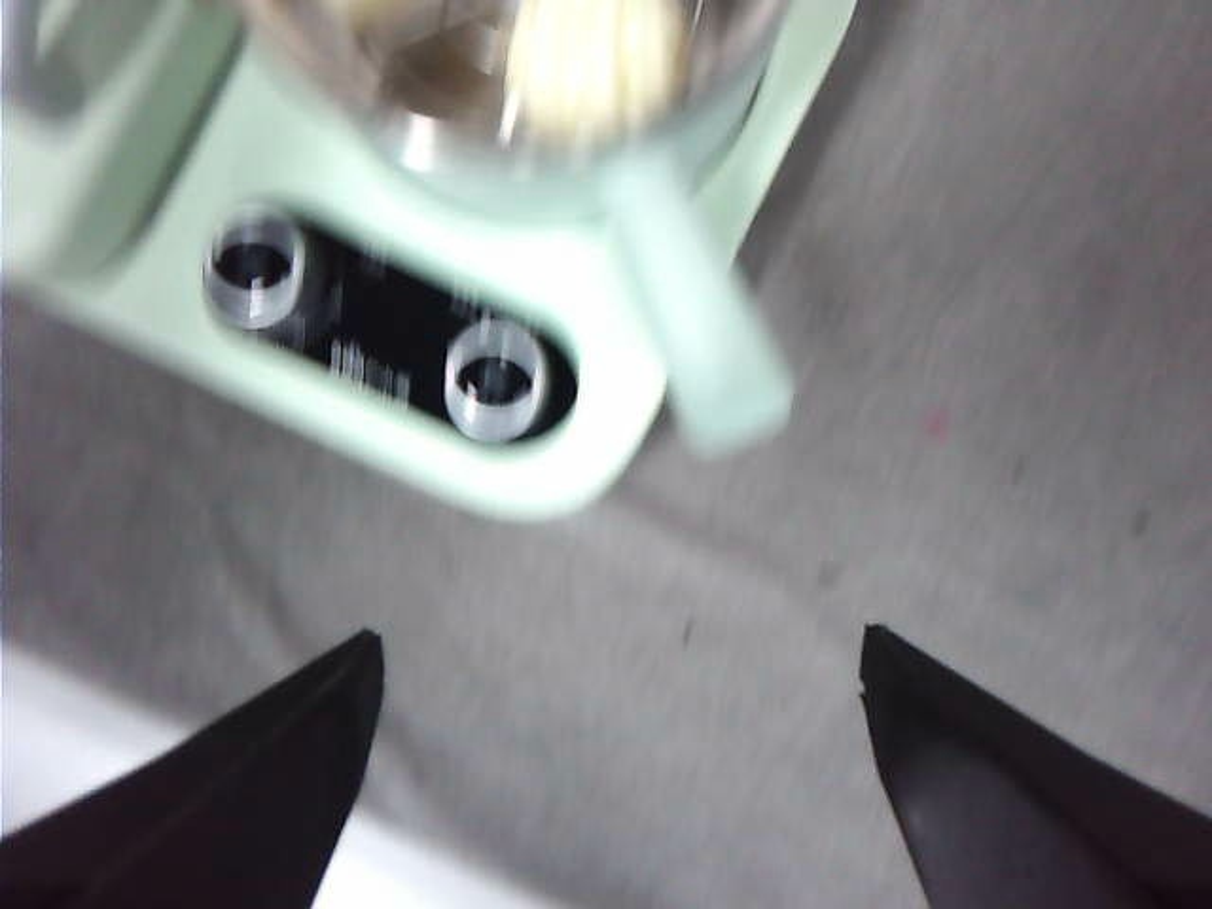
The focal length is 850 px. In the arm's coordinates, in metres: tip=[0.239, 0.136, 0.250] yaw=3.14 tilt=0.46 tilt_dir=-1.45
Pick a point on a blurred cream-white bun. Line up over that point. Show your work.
Blurred cream-white bun: pixel (588, 57)
Where the gripper would land: (651, 571)
Offset right in the picture ≈ -0.016 m
Offset up in the picture ≈ 0.141 m
Picture right, in the arm's axes = (cos(yaw), sin(yaw)) = (cos(3.14), sin(3.14)) = (-1.000, 0.002)
Picture up, in the arm's axes = (-sin(yaw), cos(yaw)) = (-0.002, -1.000)
Move = offset right × picture right + offset up × picture up = -0.016 × (-1.000, 0.002) + 0.141 × (-0.002, -1.000) = (0.016, -0.141) m
Goal = tip + move = (0.239, 0.136) + (0.016, -0.141) = (0.255, -0.005) m
Length of the move = √(0.016² + (-0.141)²) = 0.142 m
Lined up already (within 0.02 m)? 0.142 ≥ 0.02, so no
